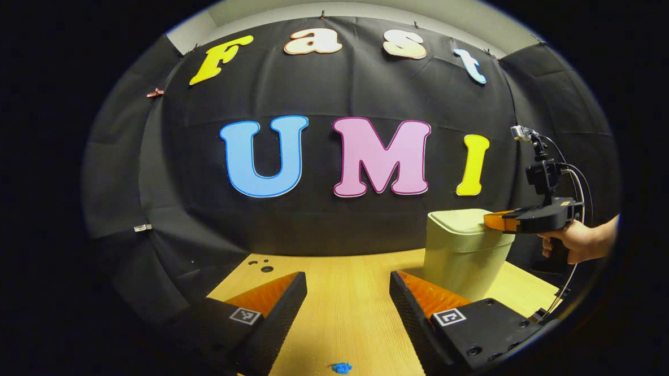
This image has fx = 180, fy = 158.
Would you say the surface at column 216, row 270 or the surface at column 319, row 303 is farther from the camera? The surface at column 216, row 270
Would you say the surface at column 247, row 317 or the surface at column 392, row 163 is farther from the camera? The surface at column 392, row 163
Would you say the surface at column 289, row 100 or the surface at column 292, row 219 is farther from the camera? The surface at column 292, row 219
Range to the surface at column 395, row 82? 536 mm
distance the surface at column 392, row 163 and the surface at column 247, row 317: 611 mm
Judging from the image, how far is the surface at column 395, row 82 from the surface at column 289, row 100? 389 mm
